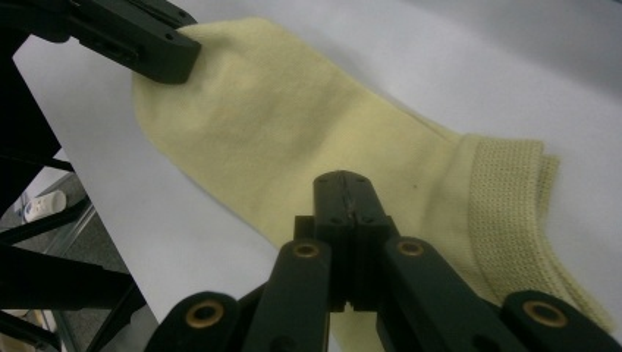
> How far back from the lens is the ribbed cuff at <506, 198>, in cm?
10.0 cm
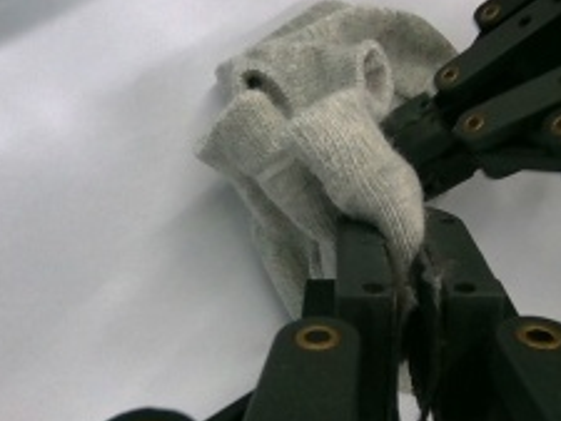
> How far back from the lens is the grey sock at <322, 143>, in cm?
9.6 cm
